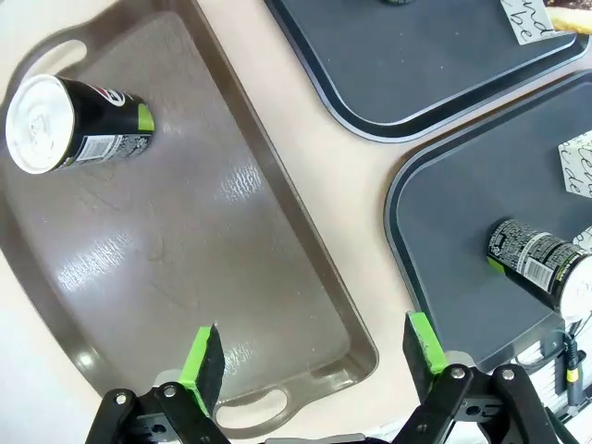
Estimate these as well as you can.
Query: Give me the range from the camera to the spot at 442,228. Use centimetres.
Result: 27.5 cm
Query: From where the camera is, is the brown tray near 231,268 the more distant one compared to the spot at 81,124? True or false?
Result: true
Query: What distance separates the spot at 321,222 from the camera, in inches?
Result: 10.7 in
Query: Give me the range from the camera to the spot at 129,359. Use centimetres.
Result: 30.0 cm
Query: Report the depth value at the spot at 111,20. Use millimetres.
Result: 207 mm
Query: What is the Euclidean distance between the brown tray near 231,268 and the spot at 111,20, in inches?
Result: 9.2 in
